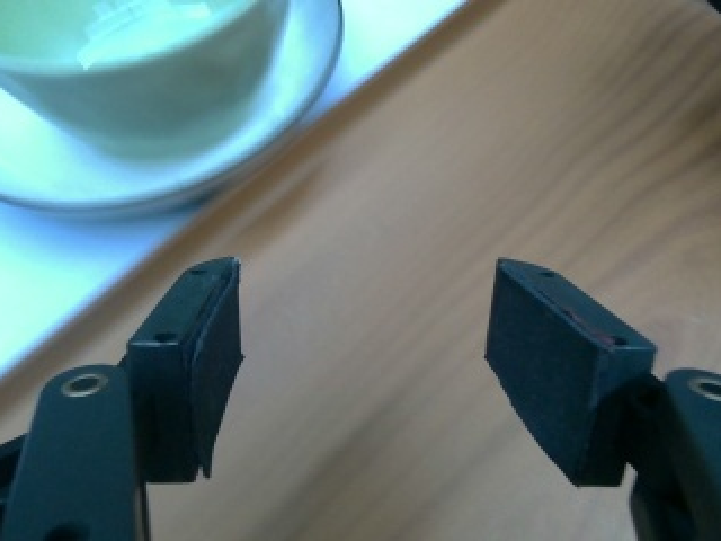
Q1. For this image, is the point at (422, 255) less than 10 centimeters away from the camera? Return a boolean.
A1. false

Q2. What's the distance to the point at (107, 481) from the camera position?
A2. 5.0 centimeters

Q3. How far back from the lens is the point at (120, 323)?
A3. 16.6 centimeters

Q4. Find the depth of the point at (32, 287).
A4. 17.4 centimeters

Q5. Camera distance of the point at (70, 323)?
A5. 15.6 centimeters

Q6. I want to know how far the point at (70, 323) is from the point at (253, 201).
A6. 7.8 centimeters

